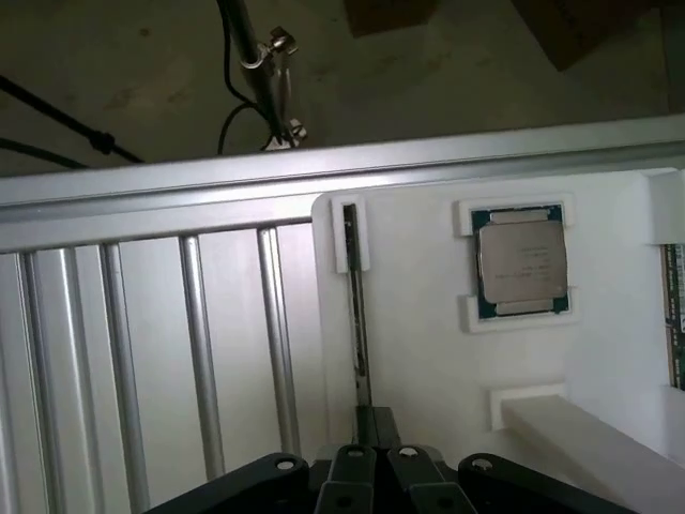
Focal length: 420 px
### Tell me if the point at (639, 49) is farther away than the white fixture seen at (428, 354). Reply YES or NO.
YES

### need distance the ram seen at (355, 311) to the white fixture seen at (428, 354)
Use a full sentence.
The distance separating the ram seen at (355, 311) and the white fixture seen at (428, 354) is roughly 47 mm.

### Compare the depth of the point at (219, 146) and the ram seen at (355, 311). Which is farther? Use a full sentence.
Between the point at (219, 146) and the ram seen at (355, 311), the greater distance from the camera belongs to the point at (219, 146).

### How far off is the point at (503, 187) from whoever took this picture? Use a full sentence.
Measured from the camera, the point at (503, 187) is 211 mm away.

### I'm wondering how far the point at (503, 187) is from the point at (578, 290). Use a full sentence.
The actual distance between the point at (578, 290) and the point at (503, 187) is close to 65 mm.

